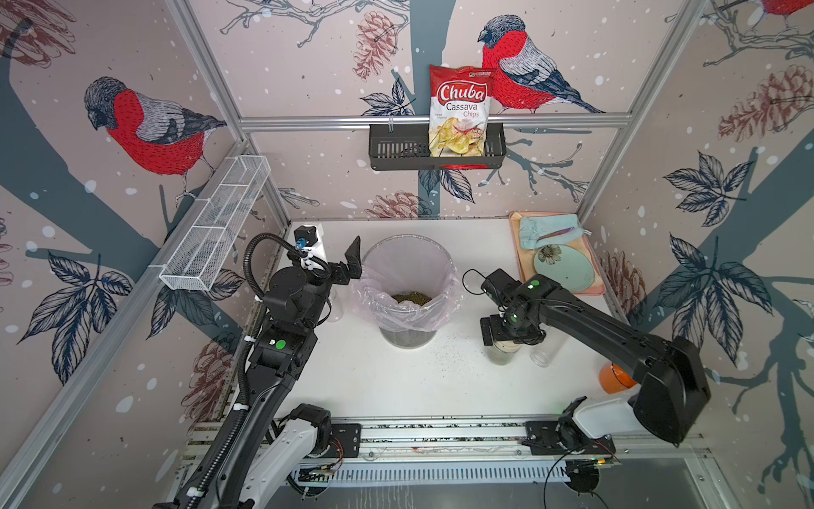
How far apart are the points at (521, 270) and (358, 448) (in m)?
0.720
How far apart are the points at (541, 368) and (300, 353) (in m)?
0.667
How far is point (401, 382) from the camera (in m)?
0.839
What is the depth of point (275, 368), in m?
0.471
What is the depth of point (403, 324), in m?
0.719
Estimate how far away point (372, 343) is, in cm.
90.7
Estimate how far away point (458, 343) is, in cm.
91.3
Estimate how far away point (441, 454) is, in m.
0.730
